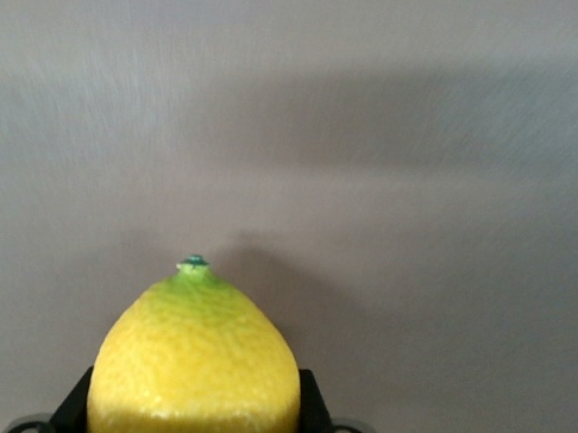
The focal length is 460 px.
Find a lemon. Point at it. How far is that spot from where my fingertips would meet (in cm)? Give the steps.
Where the fingertips would meet: at (199, 403), depth: about 16.4 cm
Lemon: at (194, 393), depth: about 10.5 cm
Forward = object depth - fingertip depth = 10.5 - 16.4 = -5.9 cm
Right of the fingertips: about 0.3 cm
Down from the fingertips: about -2.5 cm
Distance = sqrt(forward^2 + right^2 + down^2) = sqrt((-5.9)^2 + 0.3^2 + (-2.5)^2) = 6.4 cm
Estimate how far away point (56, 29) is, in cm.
15.6
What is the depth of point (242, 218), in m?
0.17
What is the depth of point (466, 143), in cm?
15.1
